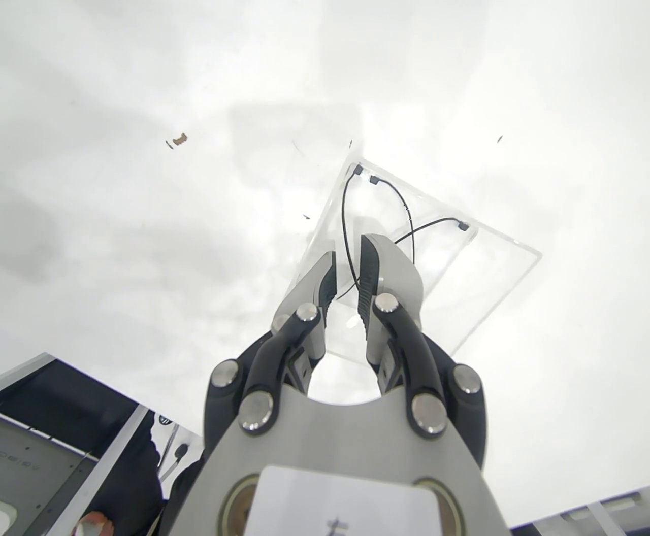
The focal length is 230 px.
(1) For this image, determine the depth of pixel (554, 291). Give it in cm. Round it.
Solution: around 15 centimetres
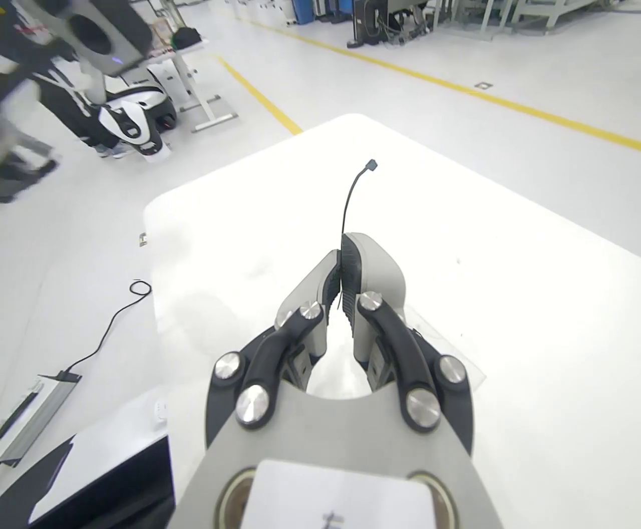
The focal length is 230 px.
(2) For this image, determine the depth of pixel (472, 57). Give it in cm. Round it.
Solution: around 239 centimetres
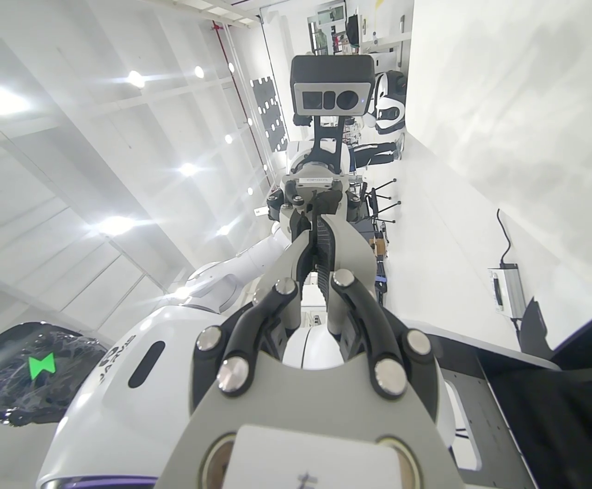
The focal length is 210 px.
(3) For this image, determine the depth of pixel (379, 57). Give it in cm. Round it.
Solution: around 280 centimetres
